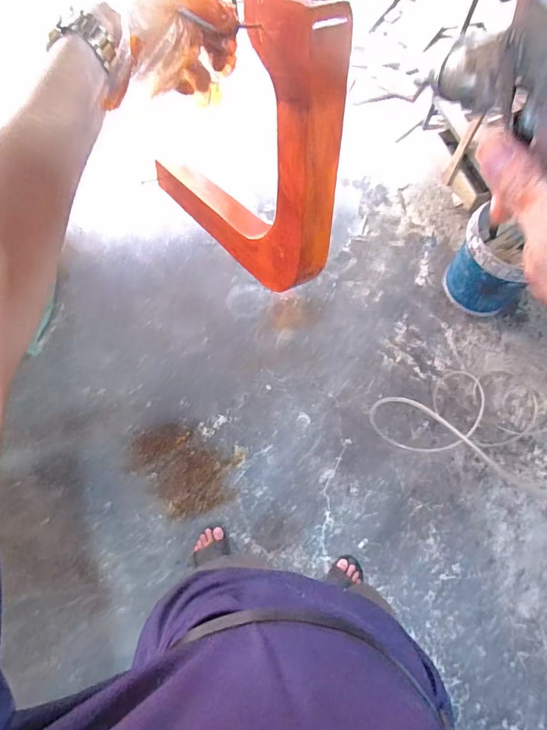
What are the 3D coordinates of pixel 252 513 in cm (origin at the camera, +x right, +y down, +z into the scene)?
(-6.3, 45.1, 135.2)

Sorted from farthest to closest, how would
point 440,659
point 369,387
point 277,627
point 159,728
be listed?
1. point 369,387
2. point 440,659
3. point 277,627
4. point 159,728

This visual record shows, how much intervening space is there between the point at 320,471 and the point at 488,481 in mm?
512

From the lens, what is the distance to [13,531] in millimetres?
1304

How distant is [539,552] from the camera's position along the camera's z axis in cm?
129.2

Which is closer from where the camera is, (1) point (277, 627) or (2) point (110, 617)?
(1) point (277, 627)

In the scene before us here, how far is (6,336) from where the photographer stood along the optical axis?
27.9 cm

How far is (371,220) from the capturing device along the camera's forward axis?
1705 mm

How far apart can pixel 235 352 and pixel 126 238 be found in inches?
22.35

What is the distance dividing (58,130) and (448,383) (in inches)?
56.52

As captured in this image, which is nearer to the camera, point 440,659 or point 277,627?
point 277,627

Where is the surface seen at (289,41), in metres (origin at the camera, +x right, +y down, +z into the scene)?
(0.014, -0.280, 0.399)

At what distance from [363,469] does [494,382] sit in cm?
52.5

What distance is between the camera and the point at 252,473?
4.573 feet

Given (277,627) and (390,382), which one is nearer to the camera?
(277,627)

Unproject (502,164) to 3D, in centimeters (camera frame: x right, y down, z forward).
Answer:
(10.4, -9.1, 20.6)

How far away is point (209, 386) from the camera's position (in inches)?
57.87

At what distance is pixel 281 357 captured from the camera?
4.959 feet

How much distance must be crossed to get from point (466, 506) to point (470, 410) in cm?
31.1

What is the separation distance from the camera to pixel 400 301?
1584 millimetres

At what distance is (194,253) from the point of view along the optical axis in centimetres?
160.8

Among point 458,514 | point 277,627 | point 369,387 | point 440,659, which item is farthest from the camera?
point 369,387

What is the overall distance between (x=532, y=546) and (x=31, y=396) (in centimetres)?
158.8
